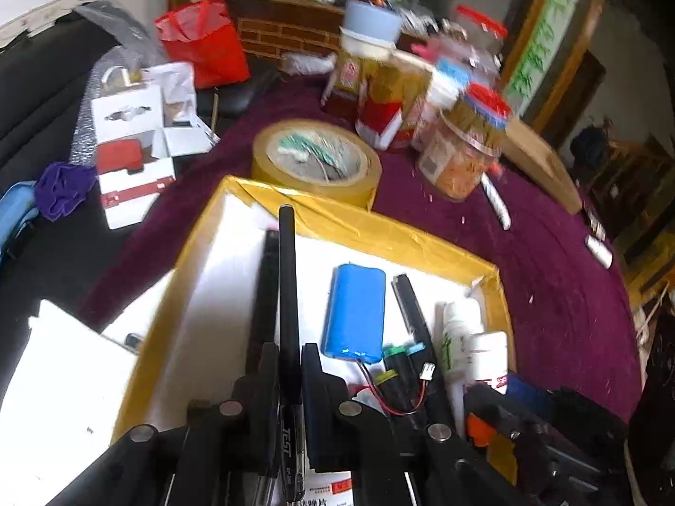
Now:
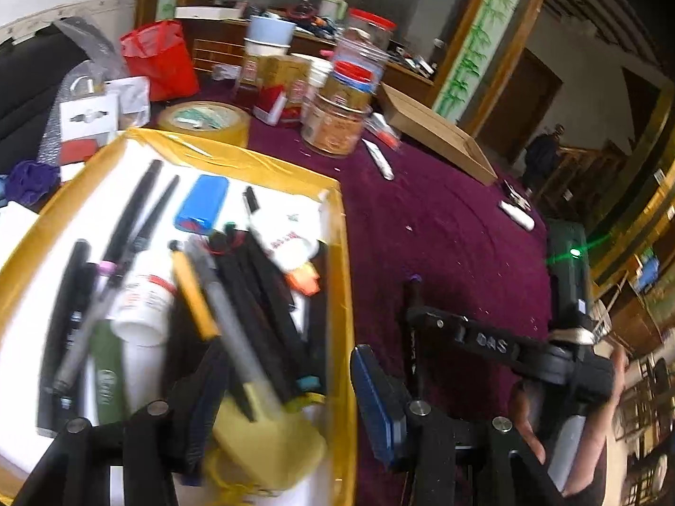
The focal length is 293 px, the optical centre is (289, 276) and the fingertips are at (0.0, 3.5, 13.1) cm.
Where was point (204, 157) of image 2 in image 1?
[348, 233]
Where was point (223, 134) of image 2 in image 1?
[357, 190]
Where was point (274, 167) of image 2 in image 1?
[432, 249]
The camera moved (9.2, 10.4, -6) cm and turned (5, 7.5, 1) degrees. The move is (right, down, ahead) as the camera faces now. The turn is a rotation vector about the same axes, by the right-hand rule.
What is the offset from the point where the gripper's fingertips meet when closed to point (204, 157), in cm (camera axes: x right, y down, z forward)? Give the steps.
In image 1: (348, 233)
Lens distortion: too large to triangulate
Depth by eye ≈ 26.7 cm
Right of the camera ≈ -8.5 cm
Down from the camera ≈ -11.9 cm
Offset = (right, down, depth) - fingertips = (-8.5, -11.9, 26.7) - (0.0, 3.5, 13.1) = (-8.5, -15.4, 13.6) cm
Between the fingers? no
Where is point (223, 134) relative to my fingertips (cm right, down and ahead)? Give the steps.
In image 1: (357, 190)
Lens distortion: too large to triangulate
Depth by eye ≈ 27.7 cm
Right of the camera ≈ -6.9 cm
Down from the camera ≈ -15.0 cm
Offset = (right, down, depth) - fingertips = (-6.9, -15.0, 27.7) - (0.0, 3.5, 13.1) = (-6.9, -18.5, 14.6) cm
Between the fingers? no
